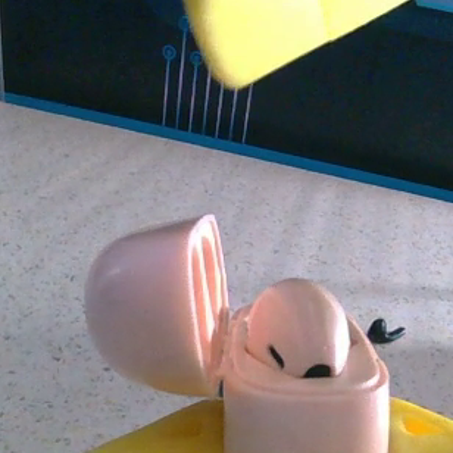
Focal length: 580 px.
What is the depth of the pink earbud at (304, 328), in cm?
7.0
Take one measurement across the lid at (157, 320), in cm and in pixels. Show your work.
True size ≈ 1.9 cm
Edges: (157, 228), (157, 387)
Size in pixels = 387 − 228 = 159 px
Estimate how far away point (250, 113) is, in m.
0.730
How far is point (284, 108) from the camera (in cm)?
71.8
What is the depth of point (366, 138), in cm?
71.4
